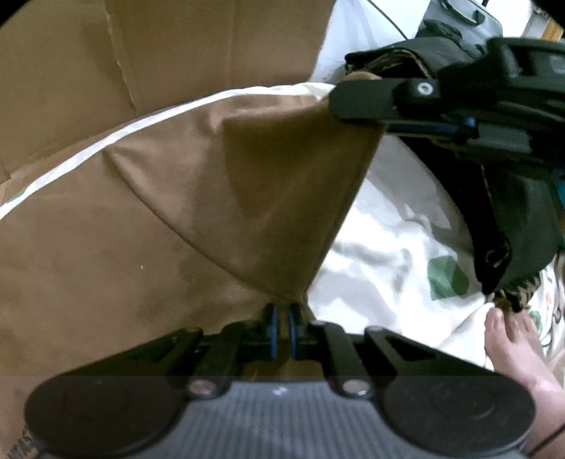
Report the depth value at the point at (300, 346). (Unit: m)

0.092 m.

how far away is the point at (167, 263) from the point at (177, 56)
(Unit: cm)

The distance is about 21.3 cm.

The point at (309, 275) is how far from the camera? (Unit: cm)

The depth is 16.1 cm.

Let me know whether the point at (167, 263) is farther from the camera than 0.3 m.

no

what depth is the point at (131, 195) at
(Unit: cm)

About 19.4 cm from the camera.

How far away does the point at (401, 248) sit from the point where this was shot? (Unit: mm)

203 mm from the camera.

